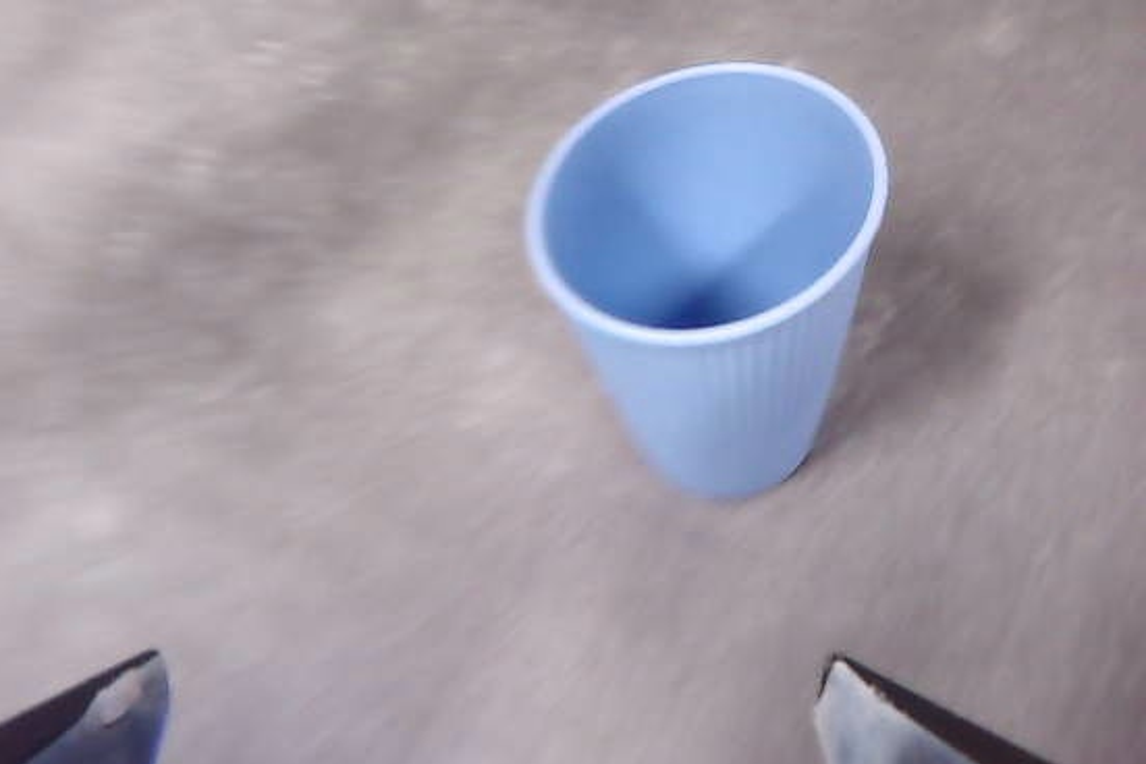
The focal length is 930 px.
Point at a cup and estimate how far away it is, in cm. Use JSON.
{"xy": [704, 216], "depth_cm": 26.2}
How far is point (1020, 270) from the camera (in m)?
0.301
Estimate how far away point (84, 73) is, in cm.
51.2
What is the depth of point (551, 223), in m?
0.229
